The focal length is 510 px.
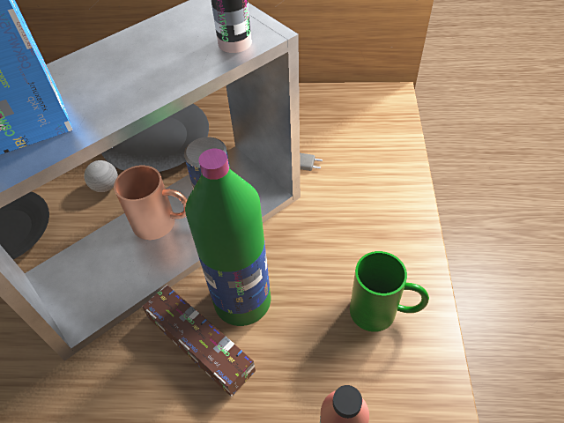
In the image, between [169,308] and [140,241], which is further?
[140,241]

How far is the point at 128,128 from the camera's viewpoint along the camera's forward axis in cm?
55.0

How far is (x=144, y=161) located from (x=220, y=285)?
1.293 feet

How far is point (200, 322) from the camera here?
71.3 centimetres

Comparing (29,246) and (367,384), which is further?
(29,246)

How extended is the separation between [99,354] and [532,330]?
1.14 m

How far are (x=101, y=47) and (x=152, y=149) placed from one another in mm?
351

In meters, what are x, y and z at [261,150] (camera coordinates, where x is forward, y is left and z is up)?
(0.874, 0.036, 0.106)

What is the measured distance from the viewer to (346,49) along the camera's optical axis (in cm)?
103.7

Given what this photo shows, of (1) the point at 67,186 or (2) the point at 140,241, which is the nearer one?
(2) the point at 140,241

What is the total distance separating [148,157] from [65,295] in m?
0.31

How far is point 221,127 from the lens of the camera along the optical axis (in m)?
1.01

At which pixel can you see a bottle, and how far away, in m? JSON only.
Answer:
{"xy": [229, 241], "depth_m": 0.575}

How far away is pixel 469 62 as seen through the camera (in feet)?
6.81

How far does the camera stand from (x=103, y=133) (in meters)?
0.54

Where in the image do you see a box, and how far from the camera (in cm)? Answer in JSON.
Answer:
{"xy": [200, 340], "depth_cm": 69.6}

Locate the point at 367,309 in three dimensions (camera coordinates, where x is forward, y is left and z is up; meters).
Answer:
(0.689, -0.117, -0.134)

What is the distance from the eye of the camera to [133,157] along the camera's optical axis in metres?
0.96

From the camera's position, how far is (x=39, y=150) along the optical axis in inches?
20.81

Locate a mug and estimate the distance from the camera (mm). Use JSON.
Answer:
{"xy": [150, 209], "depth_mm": 773}
